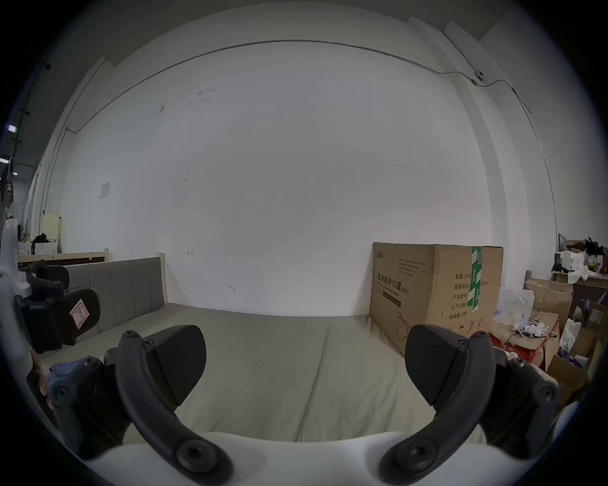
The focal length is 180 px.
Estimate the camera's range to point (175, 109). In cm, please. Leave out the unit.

110.2

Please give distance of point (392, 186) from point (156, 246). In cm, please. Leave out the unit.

182.0

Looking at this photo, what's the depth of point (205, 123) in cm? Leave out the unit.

110.5

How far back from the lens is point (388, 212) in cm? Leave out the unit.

111.4

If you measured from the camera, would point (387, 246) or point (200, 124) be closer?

point (387, 246)

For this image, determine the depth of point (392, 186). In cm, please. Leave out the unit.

110.9

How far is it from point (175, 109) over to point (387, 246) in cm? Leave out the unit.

213.3

